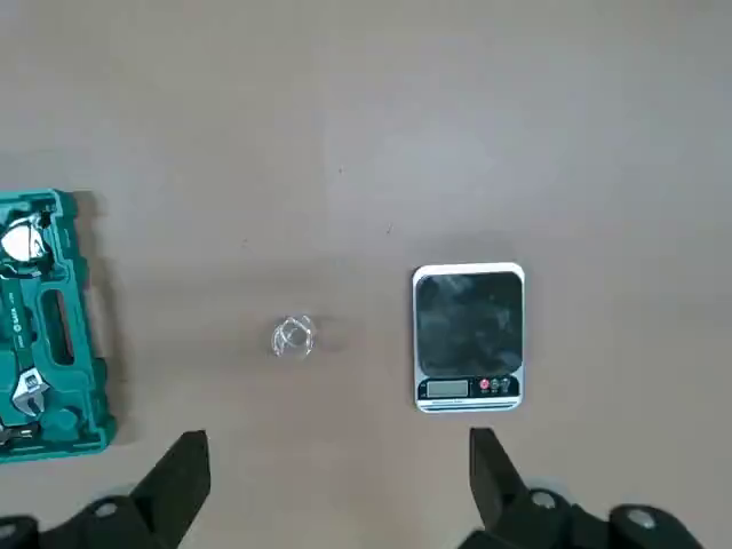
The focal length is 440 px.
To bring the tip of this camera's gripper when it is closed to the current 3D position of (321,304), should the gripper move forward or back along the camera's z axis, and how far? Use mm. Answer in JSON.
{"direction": "forward", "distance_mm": 444}

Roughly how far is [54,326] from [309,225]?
360 millimetres

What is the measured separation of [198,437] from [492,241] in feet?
1.69

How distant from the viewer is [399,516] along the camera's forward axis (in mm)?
644

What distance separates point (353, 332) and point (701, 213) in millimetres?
490

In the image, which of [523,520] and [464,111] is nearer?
[523,520]

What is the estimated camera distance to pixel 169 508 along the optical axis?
0.375 ft

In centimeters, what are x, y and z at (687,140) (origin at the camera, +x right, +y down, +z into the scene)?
(41.6, -17.7, 57.0)

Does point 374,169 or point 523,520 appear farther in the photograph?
point 374,169

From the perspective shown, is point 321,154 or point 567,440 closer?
point 321,154

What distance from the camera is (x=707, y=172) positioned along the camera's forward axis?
0.58 metres

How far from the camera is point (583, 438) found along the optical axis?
628mm

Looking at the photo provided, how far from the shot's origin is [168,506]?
113mm

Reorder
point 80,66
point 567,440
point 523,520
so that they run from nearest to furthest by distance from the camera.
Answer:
1. point 523,520
2. point 80,66
3. point 567,440

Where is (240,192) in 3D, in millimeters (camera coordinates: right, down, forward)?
(-165, -110, 577)

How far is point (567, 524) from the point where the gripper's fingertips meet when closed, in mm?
82

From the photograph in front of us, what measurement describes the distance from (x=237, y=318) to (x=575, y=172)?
490mm

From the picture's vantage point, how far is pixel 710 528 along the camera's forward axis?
649 mm

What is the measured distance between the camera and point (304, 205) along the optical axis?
581mm

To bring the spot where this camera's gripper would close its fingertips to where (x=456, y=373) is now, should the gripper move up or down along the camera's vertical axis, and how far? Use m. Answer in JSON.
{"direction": "down", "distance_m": 0.075}

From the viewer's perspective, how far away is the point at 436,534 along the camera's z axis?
0.65m

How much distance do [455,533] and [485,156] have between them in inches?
21.32

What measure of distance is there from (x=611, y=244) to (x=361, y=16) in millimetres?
437

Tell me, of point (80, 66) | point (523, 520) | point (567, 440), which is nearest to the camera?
point (523, 520)

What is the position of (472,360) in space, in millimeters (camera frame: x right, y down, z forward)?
(139, 112, 585)

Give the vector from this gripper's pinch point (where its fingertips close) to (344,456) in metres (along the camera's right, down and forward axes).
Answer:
(-0.024, 0.203, 0.475)

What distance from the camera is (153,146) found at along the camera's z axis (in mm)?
567
